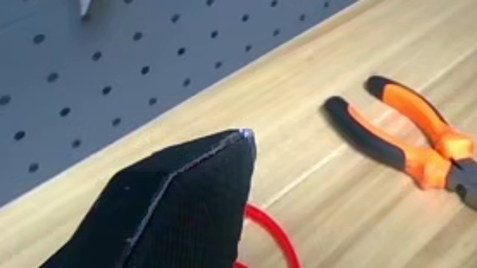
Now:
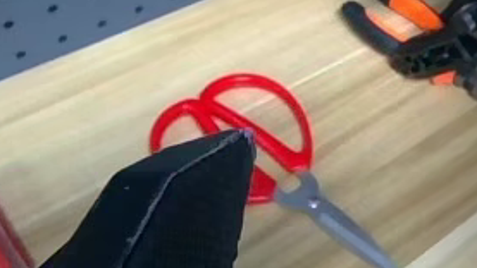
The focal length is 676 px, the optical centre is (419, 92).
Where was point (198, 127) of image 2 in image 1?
out of view
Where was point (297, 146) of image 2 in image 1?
out of view
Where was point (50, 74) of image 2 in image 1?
out of view
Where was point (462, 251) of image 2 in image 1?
out of view
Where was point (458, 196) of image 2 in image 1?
out of view
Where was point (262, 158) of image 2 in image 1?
out of view
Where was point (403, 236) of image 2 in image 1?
out of view
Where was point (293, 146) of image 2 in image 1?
out of view
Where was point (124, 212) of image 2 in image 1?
on the gripper
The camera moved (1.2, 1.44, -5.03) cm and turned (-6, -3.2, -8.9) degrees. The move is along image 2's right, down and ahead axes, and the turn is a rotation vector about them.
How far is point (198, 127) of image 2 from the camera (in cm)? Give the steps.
In image 1: out of view, so can't triangulate
Depth ≈ 38.7 cm
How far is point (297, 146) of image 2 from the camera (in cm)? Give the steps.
In image 1: out of view, so can't triangulate
Depth ≈ 39.1 cm
